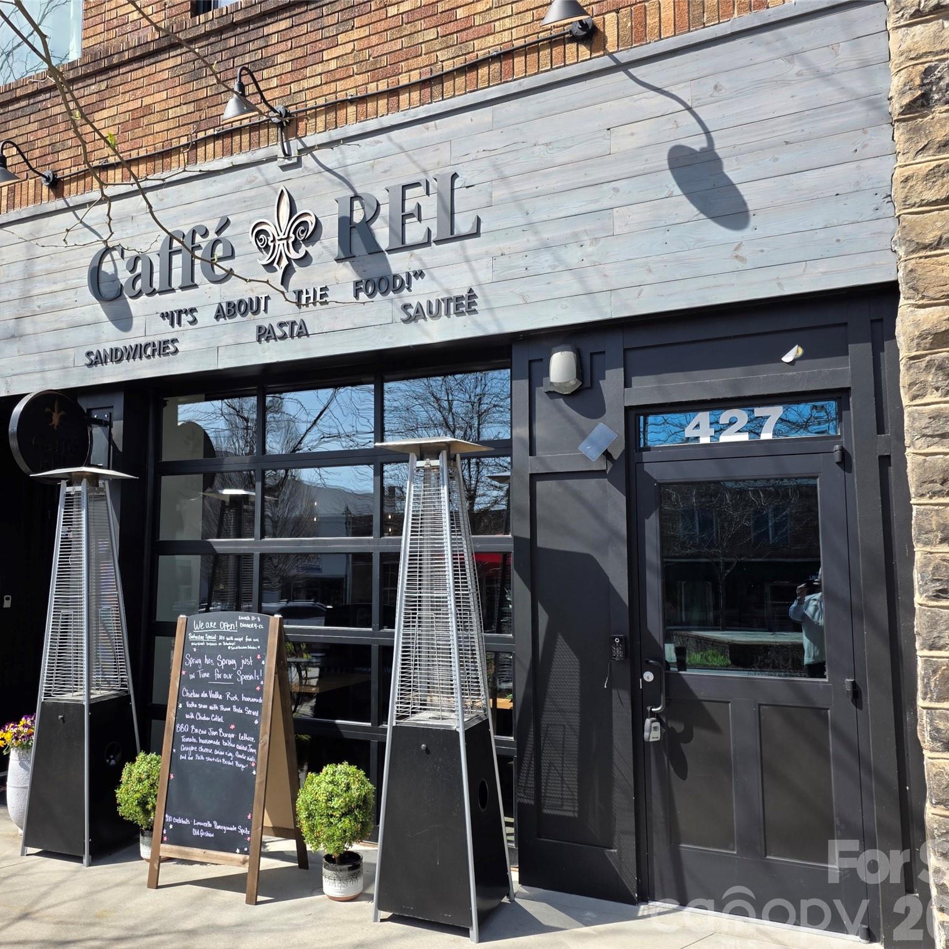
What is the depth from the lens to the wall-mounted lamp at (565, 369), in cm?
438.3
